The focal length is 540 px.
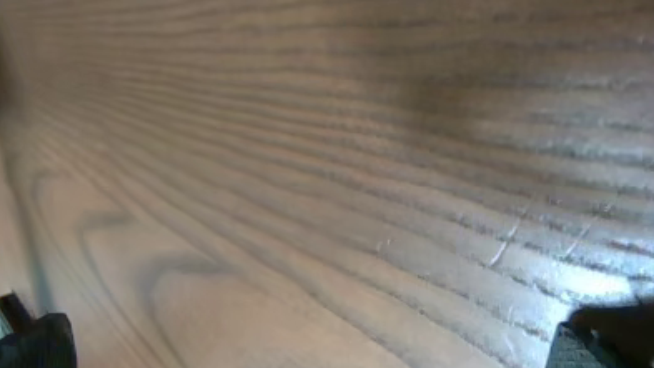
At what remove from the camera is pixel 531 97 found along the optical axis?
90 mm

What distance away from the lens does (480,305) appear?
10.9cm

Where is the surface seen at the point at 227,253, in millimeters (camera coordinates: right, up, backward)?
(-35, -24, -187)

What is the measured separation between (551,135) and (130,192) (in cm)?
20.4

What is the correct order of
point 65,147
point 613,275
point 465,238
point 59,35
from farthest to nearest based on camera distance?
point 65,147 > point 59,35 > point 465,238 > point 613,275

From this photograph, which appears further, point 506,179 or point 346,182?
point 346,182

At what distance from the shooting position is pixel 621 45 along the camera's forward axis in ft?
0.256

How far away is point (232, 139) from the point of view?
16.7 centimetres

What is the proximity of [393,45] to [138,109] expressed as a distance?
14.0cm

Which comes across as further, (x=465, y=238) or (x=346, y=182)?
(x=346, y=182)

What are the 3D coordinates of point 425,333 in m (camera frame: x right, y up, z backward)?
(0.022, -0.034, -0.123)

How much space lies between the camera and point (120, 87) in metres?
0.227

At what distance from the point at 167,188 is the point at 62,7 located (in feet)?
0.401

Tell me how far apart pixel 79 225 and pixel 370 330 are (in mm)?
255

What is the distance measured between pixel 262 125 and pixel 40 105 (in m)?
0.248

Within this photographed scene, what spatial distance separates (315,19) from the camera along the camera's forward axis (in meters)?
0.125

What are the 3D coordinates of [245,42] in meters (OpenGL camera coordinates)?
(-0.023, 0.039, -0.149)

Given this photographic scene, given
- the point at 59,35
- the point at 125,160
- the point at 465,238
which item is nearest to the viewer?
the point at 465,238

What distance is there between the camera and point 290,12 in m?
0.131

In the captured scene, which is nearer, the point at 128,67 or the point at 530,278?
the point at 530,278

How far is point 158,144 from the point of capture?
21.0cm

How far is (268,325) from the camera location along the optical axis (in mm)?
177

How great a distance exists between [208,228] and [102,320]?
0.630ft
